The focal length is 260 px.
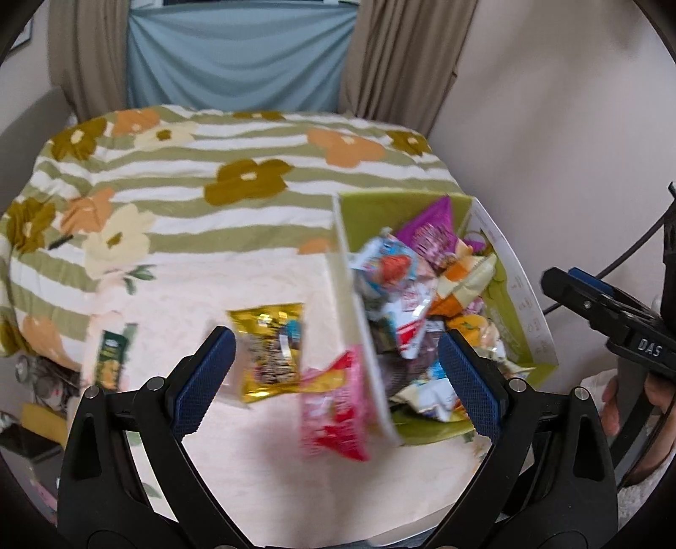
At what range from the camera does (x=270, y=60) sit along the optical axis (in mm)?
999

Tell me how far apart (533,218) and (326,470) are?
40.10 inches

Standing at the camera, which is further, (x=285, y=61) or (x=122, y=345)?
(x=285, y=61)

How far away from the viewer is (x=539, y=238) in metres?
0.755

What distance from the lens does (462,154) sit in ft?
3.763

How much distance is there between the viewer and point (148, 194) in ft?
2.223

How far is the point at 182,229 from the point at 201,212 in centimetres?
8.0

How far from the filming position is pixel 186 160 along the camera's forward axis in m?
0.778

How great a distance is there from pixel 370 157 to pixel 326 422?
0.949 m

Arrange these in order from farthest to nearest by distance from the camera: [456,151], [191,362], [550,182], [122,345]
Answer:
[456,151], [550,182], [122,345], [191,362]

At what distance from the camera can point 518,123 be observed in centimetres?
74.8

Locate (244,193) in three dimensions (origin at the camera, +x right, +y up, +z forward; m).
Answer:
(-0.284, 0.201, 0.740)

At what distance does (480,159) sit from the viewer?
1.030 m

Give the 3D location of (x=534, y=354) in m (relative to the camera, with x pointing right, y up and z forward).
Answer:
(0.272, -0.132, 0.266)

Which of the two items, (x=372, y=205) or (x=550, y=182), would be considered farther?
(x=550, y=182)

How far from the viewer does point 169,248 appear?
603 mm

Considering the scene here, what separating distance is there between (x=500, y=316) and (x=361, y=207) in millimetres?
277

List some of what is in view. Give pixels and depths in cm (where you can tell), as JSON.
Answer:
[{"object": "small green sachet", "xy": [110, 359]}, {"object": "gold packet", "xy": [271, 351], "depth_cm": 27.7}]
